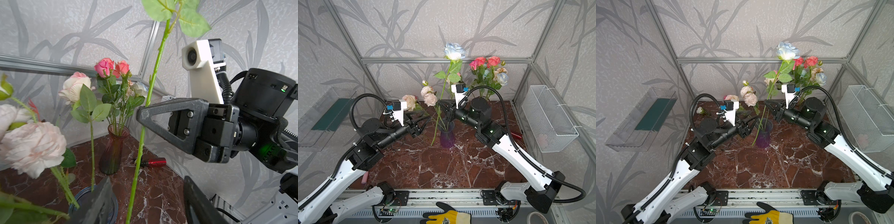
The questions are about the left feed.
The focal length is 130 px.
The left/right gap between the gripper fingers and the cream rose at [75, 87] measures 17 cm to the left.
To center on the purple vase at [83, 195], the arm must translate left.
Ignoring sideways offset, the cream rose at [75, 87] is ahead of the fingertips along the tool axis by 24 cm.
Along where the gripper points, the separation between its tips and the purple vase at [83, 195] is 12 cm.
